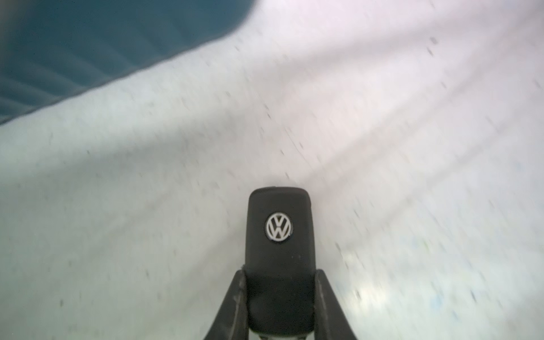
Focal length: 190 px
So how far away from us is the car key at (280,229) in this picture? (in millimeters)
Its depth is about 84 mm.
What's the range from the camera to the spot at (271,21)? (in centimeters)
The spot at (271,21) sits about 11.7 cm away.
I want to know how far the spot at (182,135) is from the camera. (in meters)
I'd estimate 0.109 m.
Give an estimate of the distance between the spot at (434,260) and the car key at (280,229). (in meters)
Close to 0.084 m.
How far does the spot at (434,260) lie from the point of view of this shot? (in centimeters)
Depth: 9.9 cm.
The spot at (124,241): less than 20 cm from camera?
yes
